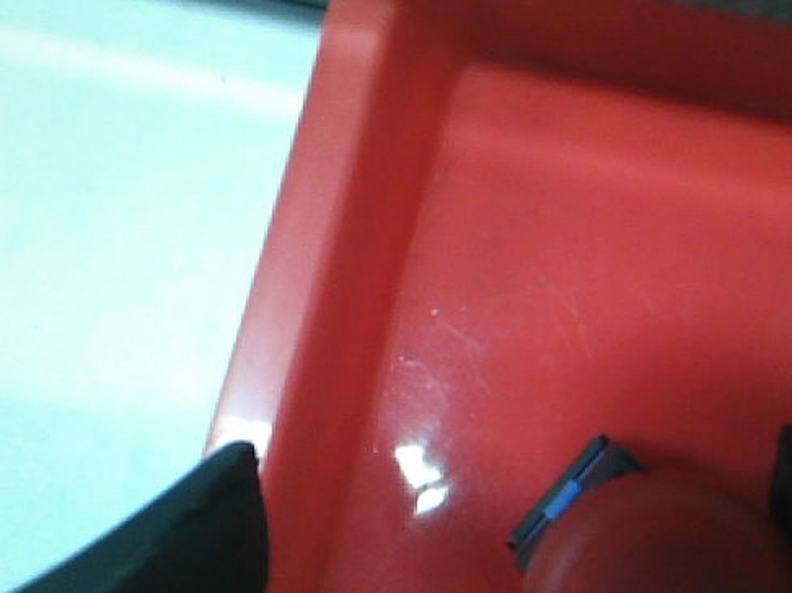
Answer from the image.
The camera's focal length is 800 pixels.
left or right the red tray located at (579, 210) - Right
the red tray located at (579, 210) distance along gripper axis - 8.4cm
